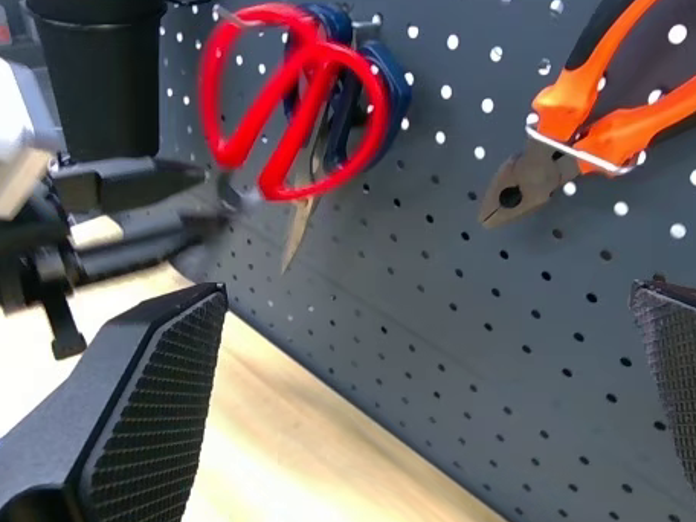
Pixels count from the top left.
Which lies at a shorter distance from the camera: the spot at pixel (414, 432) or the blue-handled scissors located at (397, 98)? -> blue-handled scissors located at (397, 98)
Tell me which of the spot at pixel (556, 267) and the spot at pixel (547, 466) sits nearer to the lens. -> spot at pixel (556, 267)
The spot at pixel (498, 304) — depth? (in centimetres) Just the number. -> 31.3
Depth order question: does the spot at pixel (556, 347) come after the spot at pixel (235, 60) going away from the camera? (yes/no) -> No.
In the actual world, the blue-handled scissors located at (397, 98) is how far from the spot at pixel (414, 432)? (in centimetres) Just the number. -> 23.5
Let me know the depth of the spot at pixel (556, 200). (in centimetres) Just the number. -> 26.4
